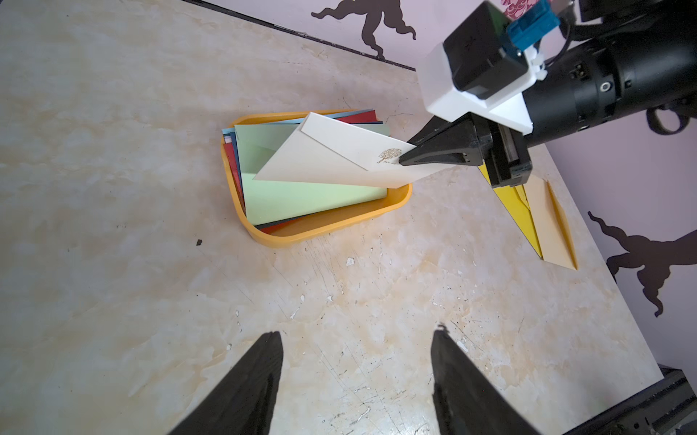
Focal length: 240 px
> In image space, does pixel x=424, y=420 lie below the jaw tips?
Yes.
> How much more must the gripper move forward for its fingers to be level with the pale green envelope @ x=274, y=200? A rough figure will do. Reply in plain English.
Measured along the approach axis, the fingertips are short of the pale green envelope @ x=274, y=200 by 8 inches.
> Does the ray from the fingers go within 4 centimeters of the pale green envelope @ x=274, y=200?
no
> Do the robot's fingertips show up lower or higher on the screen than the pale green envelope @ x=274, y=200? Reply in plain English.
In the picture, the robot's fingertips appear lower than the pale green envelope @ x=274, y=200.
